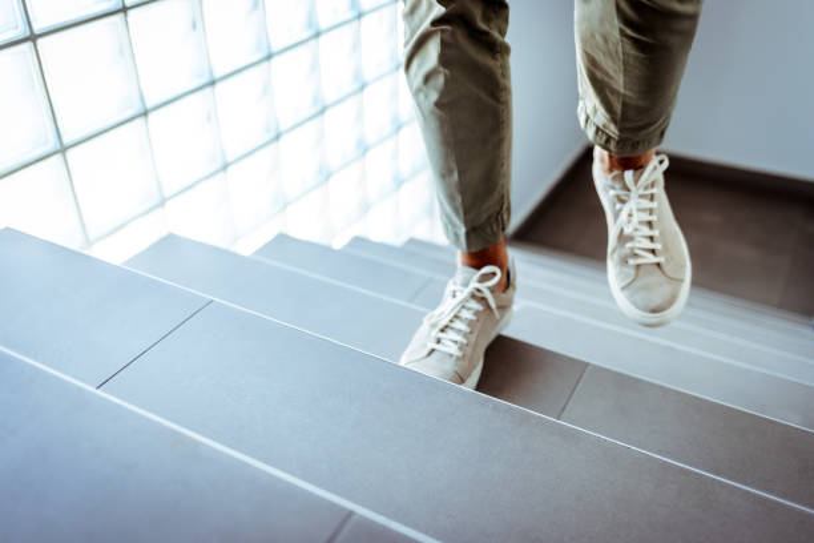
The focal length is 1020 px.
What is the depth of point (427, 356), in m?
1.314
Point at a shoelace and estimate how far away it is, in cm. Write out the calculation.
Position in the image: (637, 212)
Edges: (635, 265), (656, 156)
Span in the image = sqrt((656 - 635)**2 + (265 - 156)**2) = 111 px
Actual span ~ 15.8 cm
Distance from the camera = focal length * actual span / span in the image = 1020 * 15.8 / 111 = 145.2 cm
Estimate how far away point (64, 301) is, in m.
1.207
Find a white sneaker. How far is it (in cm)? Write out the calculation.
Position in the image: (644, 244)
Edges: (629, 171), (659, 325)
Span in the image = sqrt((659 - 629)**2 + (325 - 171)**2) = 157 px
Actual span ~ 22.3 cm
Distance from the camera = focal length * actual span / span in the image = 1020 * 22.3 / 157 = 144.9 cm
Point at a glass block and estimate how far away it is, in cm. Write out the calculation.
Position in the image: (91, 76)
Edges: (87, 135), (91, 23)
Span in the image = sqrt((91 - 87)**2 + (135 - 23)**2) = 112 px
Actual span ~ 16.9 cm
Distance from the camera = focal length * actual span / span in the image = 1020 * 16.9 / 112 = 153.9 cm
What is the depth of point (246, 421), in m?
1.062
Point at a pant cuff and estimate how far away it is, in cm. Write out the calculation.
Position in the image: (615, 140)
Edges: (580, 124), (653, 148)
Span in the image = sqrt((653 - 580)**2 + (148 - 124)**2) = 77 px
Actual span ~ 10.5 cm
Distance from the camera = focal length * actual span / span in the image = 1020 * 10.5 / 77 = 139.1 cm
